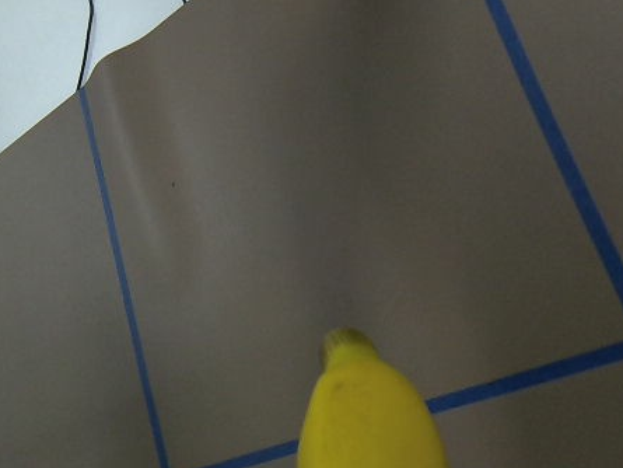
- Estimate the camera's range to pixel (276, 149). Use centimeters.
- 52.0 cm
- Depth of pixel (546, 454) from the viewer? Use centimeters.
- 38.1 cm
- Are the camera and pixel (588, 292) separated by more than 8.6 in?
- yes
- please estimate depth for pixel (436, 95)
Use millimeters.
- 445 mm
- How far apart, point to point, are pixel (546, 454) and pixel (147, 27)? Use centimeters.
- 64.8 cm
